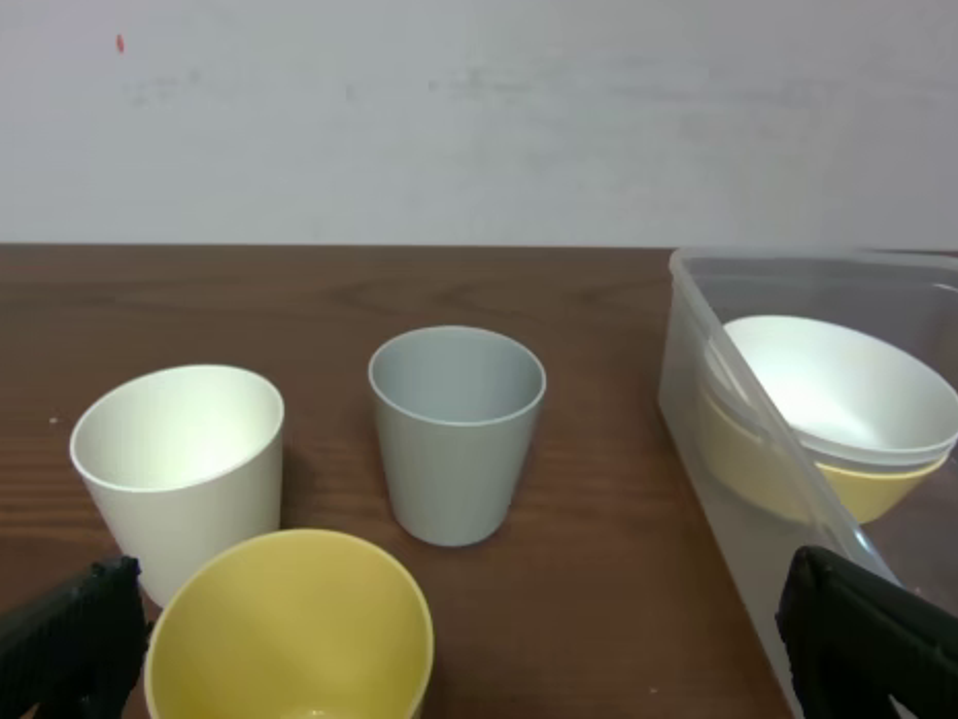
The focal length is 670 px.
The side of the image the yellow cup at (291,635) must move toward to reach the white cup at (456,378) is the right.
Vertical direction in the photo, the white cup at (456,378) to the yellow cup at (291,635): down.
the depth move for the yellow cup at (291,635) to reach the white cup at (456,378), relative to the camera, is farther
